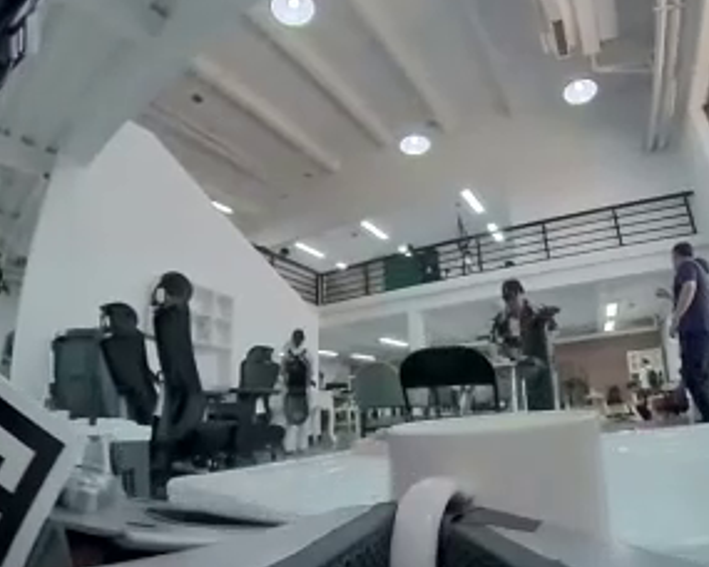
In this image, the depth of the surface at (207, 456) is roughly 1.56 meters.
The photo places the surface at (628, 63) at a depth of 4.24 meters.
The distance between the lens and the surface at (508, 172) is 6.46 meters.
Ranking the surface at (250, 48) and the surface at (307, 277) by depth, the farther comes out as the surface at (307, 277).
